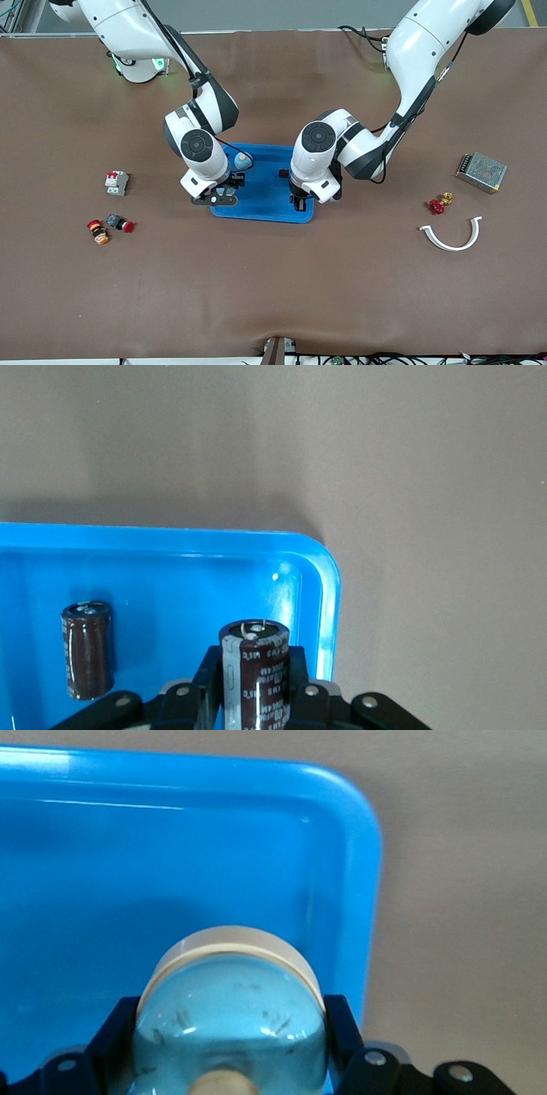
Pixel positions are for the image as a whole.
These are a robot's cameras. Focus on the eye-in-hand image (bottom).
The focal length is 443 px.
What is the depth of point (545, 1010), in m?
0.230
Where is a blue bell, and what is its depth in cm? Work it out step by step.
Position in the image: (230, 1022)
Opposite edges: (136, 1025), (325, 1025)
Apparent size = 325 - 136 = 189 px
Physical size ≈ 5.4 cm
Distance from the camera = focal length · physical size / apparent size = 443 · 5.4 / 189 = 12.7 cm
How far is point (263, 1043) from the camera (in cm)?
11.6
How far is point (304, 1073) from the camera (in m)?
0.120
